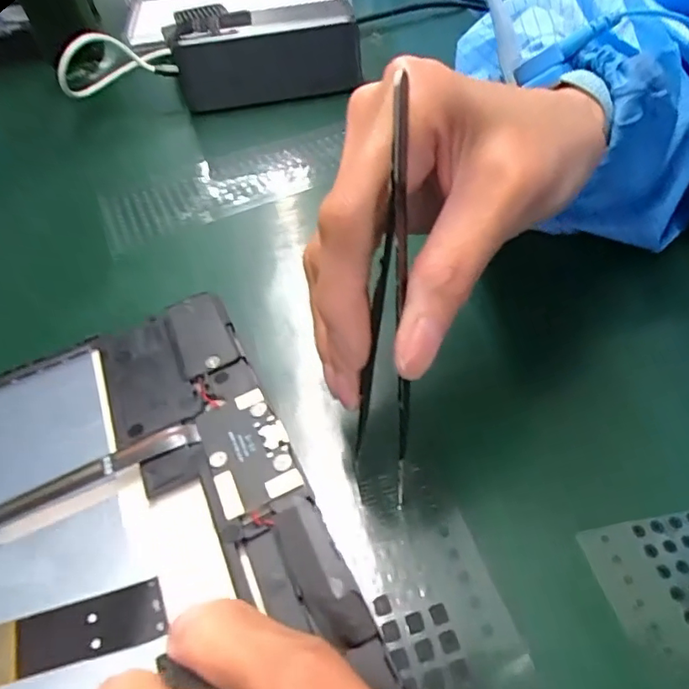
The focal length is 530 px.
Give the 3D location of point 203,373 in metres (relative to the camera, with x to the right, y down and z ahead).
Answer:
(-0.044, 0.009, 0.166)

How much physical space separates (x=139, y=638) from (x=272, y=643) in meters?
0.042

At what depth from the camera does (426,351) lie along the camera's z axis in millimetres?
136

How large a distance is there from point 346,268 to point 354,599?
75mm

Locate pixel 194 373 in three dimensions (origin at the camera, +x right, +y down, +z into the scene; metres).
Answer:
(-0.047, 0.009, 0.167)

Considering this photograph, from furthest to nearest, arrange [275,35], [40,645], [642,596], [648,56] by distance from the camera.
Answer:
[275,35], [648,56], [642,596], [40,645]

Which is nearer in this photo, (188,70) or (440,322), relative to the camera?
(440,322)

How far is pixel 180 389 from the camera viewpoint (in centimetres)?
16.3

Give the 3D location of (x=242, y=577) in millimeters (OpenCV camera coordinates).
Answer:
(-24, 54, 122)

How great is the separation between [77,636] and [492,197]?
142 mm

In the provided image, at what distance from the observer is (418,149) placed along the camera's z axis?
13.0cm

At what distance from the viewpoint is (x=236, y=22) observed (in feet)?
1.135

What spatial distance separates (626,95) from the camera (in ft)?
0.561

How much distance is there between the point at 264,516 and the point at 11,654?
0.063 m

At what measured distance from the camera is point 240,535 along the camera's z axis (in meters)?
0.128

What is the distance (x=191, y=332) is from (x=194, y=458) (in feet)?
0.169

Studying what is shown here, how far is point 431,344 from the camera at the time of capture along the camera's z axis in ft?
0.445

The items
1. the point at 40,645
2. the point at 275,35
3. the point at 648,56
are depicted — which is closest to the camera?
the point at 40,645

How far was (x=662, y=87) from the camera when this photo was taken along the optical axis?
0.173 metres

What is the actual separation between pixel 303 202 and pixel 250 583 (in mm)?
218

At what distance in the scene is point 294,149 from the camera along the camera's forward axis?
1.114 ft

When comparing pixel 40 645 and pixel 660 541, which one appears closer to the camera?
pixel 40 645

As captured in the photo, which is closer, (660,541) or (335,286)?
(335,286)
